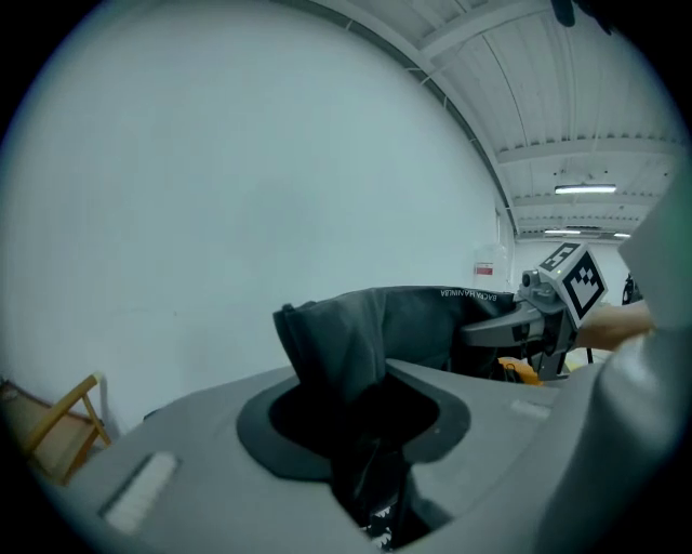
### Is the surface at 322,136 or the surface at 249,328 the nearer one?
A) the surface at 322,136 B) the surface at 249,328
B)

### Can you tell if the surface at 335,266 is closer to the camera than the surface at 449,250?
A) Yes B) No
A)

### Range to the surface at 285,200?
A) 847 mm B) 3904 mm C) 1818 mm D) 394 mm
D)

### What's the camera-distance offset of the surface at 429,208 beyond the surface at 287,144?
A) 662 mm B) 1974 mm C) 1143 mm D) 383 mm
D)

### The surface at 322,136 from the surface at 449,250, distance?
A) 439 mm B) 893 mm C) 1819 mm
B)

